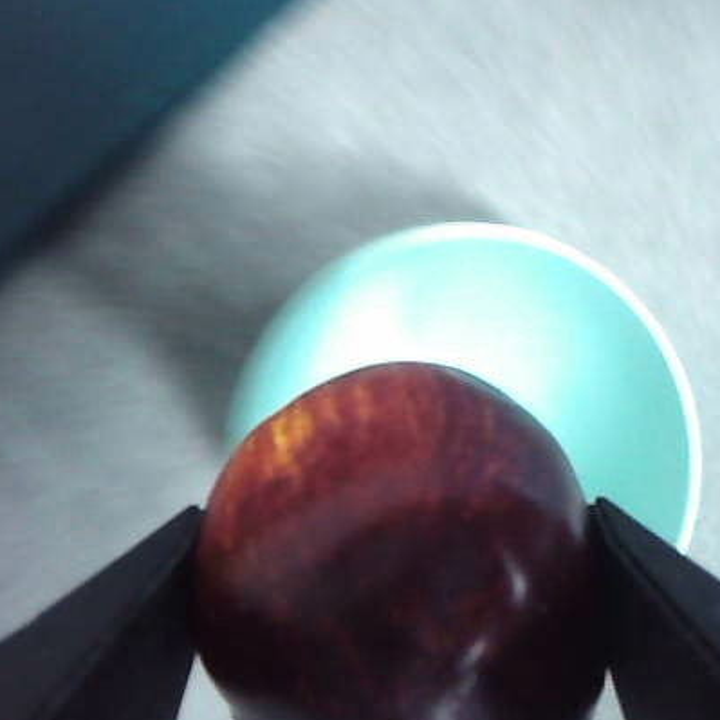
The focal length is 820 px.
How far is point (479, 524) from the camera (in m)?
0.10
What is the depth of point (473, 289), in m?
0.27
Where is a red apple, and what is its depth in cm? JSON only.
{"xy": [397, 589], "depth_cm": 9.6}
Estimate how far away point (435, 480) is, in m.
0.10
